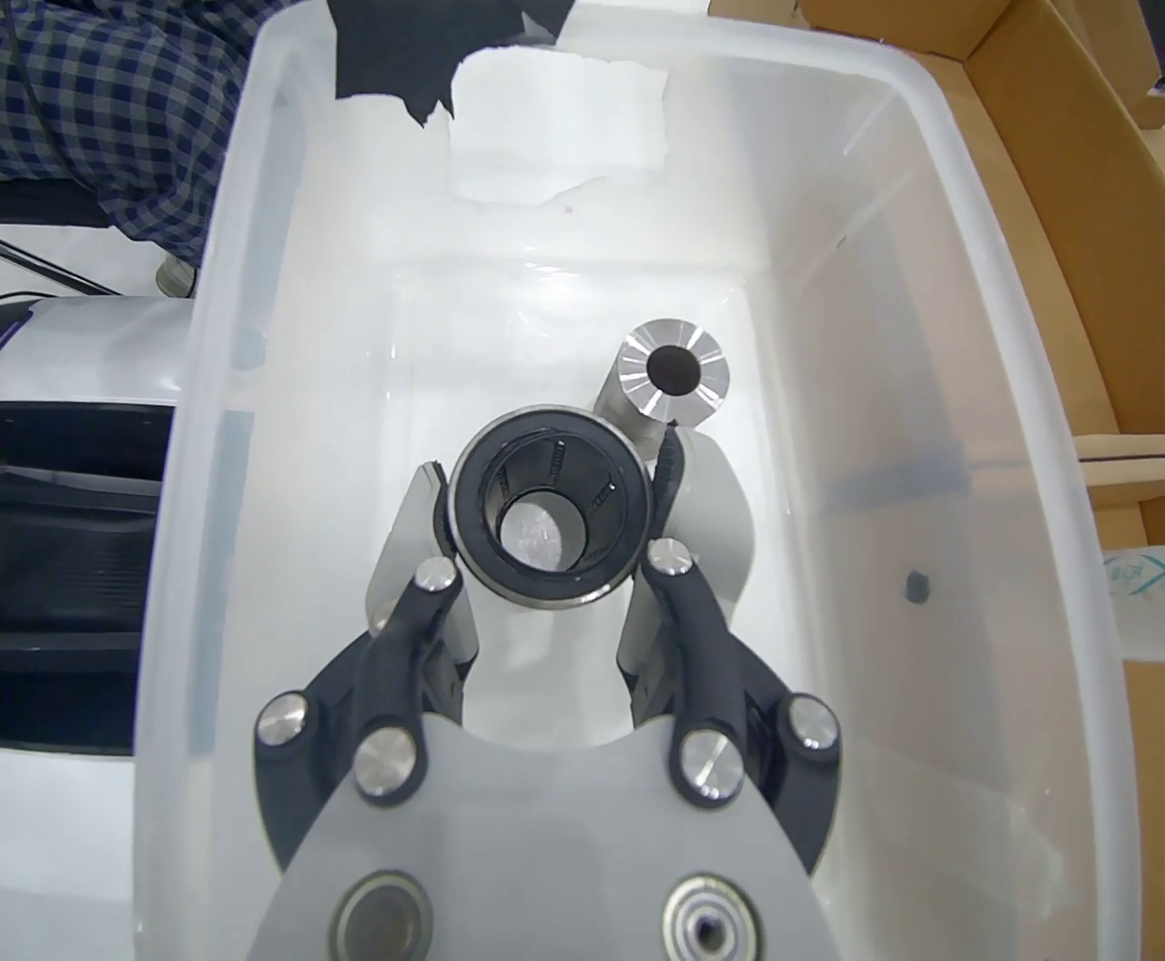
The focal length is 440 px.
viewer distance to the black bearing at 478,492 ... 108 millimetres
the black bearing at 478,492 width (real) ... 49 millimetres
